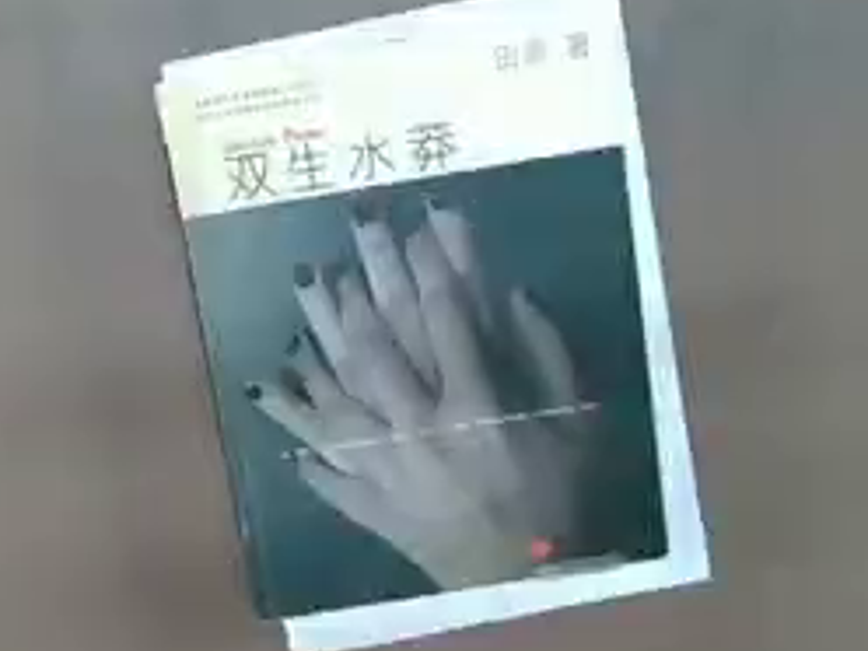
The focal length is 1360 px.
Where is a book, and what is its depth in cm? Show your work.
Location: (414, 197)
Edges: (381, 17), (495, 619)
Size in pixels = sqrt((495 - 381)^2 + (619 - 17)^2) = 613 px
Physical size ≈ 23.6 cm
Depth = focal length * physical size / size in pixels = 1360 * 23.6 / 613 = 52.4 cm
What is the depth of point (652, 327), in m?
0.516
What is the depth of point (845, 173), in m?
0.553
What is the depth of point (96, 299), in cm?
56.3
